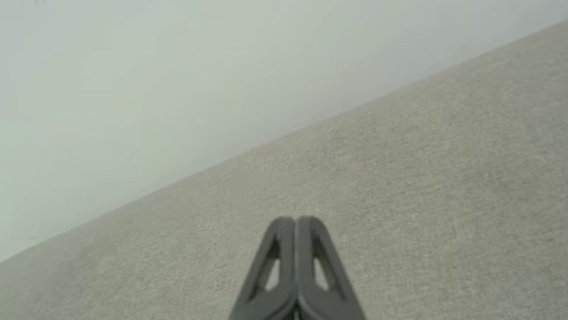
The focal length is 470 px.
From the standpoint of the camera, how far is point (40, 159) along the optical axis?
794 millimetres

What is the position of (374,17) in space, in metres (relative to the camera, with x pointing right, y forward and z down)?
(0.116, 0.613, -0.184)

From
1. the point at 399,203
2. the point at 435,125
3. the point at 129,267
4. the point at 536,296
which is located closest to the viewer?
the point at 536,296

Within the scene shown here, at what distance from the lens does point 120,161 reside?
0.78 m

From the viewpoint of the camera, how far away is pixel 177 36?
0.65 metres

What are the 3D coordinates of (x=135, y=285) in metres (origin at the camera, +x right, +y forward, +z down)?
(-0.131, 0.397, 0.110)

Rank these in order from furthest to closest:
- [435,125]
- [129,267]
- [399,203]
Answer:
1. [129,267]
2. [435,125]
3. [399,203]

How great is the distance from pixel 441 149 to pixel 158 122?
0.50 m

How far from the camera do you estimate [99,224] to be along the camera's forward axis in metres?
0.59

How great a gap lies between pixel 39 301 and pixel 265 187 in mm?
277

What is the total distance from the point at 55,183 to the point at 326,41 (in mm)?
539

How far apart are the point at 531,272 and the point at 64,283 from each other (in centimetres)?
44.4

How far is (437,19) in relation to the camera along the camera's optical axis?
60.5 cm

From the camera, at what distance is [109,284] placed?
0.42m

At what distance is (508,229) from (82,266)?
16.76 inches

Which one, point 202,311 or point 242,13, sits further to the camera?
point 242,13

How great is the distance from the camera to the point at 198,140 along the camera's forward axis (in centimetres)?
73.6

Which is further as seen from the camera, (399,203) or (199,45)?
(199,45)

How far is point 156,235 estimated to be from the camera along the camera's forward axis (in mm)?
460

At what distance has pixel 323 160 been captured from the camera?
1.369ft

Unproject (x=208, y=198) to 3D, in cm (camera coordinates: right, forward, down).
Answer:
(-7.7, 47.2, 4.0)

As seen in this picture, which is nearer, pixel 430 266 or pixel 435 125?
pixel 430 266

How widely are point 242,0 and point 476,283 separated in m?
0.49
